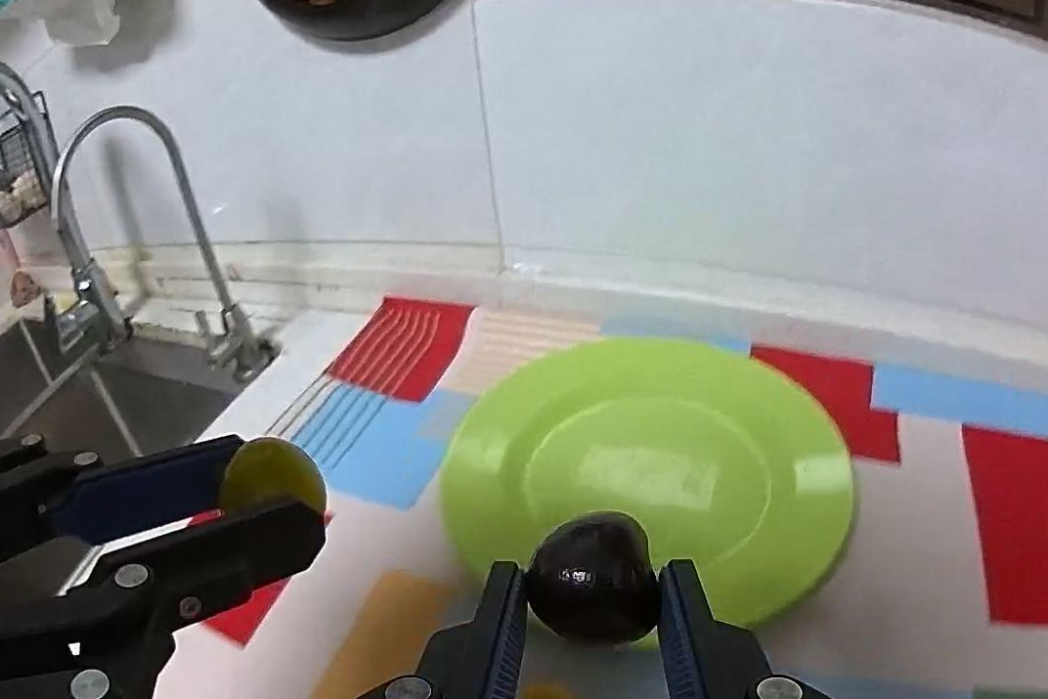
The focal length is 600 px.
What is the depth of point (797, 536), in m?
0.277
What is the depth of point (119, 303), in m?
0.582
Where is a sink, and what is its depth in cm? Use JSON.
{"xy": [83, 410], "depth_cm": 46.5}
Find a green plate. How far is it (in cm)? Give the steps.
Position in the image: (731, 446)
Opposite edges: (453, 436), (855, 508)
Size in the image = sqrt((855 - 453)^2 + (508 - 436)^2) = 408 px
Real size ≈ 22.1 cm
Depth = focal length * real size / size in the image = 600 * 22.1 / 408 = 32.5 cm
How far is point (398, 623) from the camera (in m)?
0.266
